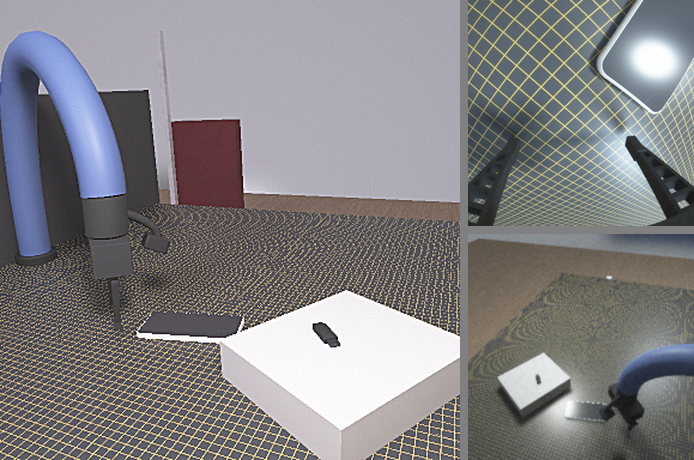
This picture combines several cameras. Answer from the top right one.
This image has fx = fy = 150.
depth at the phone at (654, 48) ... 9 cm
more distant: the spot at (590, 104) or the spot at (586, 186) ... The spot at (586, 186)
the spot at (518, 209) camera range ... 17 cm
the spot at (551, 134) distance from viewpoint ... 12 cm
